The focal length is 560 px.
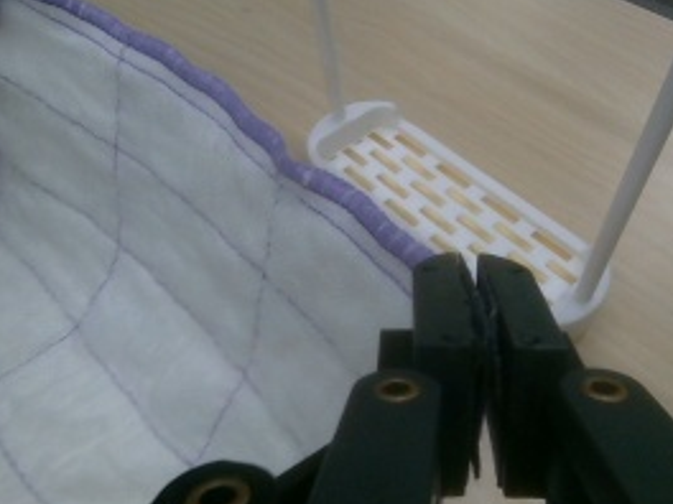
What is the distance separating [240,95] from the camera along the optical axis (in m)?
0.354

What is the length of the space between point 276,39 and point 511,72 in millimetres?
160

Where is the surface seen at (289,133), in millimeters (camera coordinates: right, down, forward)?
(-26, -68, 329)

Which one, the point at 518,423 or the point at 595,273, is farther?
the point at 595,273

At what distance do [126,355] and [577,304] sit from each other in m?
0.187

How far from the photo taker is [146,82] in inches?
8.00

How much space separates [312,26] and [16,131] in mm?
209

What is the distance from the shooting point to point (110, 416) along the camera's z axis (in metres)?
0.233

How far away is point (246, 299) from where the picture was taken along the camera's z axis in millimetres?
203

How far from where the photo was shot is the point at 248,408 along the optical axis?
0.209 metres

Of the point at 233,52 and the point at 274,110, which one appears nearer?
the point at 274,110

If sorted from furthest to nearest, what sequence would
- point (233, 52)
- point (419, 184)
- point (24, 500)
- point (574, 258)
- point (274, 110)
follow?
point (233, 52)
point (274, 110)
point (419, 184)
point (574, 258)
point (24, 500)

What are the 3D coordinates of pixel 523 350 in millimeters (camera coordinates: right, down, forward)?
(25, 13, 71)

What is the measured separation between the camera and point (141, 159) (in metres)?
0.220

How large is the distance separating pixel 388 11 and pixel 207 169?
26.0 cm

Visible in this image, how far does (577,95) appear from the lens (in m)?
0.328

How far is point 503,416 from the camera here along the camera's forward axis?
0.076 meters

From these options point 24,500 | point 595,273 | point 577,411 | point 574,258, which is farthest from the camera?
point 574,258

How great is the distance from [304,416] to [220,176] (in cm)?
8.7

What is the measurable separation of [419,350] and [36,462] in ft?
0.680

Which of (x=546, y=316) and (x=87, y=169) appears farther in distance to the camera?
(x=87, y=169)

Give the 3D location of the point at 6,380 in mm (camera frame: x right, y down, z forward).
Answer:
(-135, 54, 249)

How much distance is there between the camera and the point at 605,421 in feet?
0.190
